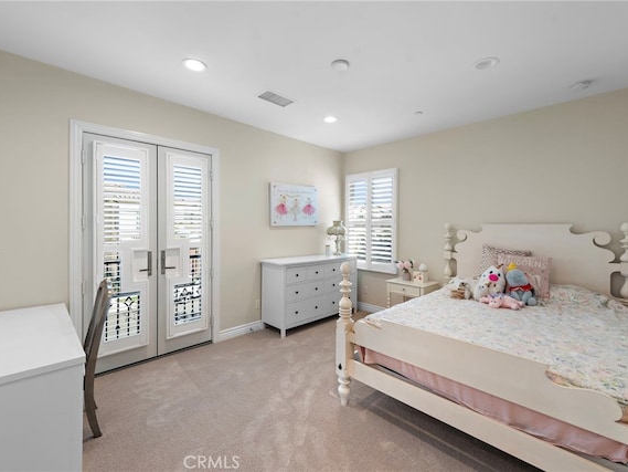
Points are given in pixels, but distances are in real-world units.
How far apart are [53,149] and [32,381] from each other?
1.92m

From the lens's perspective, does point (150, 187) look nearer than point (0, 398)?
No

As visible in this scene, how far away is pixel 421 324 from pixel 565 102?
107 inches

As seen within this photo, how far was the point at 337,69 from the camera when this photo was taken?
222cm

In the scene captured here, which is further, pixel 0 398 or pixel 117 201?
pixel 117 201

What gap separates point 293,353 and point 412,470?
64.0 inches

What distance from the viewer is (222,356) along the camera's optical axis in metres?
2.92

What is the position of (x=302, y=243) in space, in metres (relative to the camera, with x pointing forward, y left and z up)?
(4.19, 0.15, -0.11)

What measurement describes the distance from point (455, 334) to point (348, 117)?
8.20 feet

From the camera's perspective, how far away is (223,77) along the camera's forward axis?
7.94 feet

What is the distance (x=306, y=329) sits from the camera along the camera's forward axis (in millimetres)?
3642

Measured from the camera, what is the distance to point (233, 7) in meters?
1.65

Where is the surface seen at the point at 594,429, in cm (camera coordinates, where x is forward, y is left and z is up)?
(114, -116, -80)

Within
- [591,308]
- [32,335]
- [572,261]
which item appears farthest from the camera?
[572,261]

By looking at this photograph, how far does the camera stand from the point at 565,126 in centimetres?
275

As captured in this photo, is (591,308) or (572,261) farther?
(572,261)

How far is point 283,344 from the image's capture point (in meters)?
3.20

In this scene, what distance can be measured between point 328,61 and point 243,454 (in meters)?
2.68

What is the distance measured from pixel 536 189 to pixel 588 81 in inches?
39.9

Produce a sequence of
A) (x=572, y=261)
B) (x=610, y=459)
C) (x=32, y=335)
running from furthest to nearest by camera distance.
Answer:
(x=572, y=261) → (x=32, y=335) → (x=610, y=459)

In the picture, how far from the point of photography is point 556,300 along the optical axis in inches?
96.2

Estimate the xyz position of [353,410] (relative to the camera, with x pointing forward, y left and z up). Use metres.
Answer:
(2.03, -0.29, -1.25)

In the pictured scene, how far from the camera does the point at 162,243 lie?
2887mm
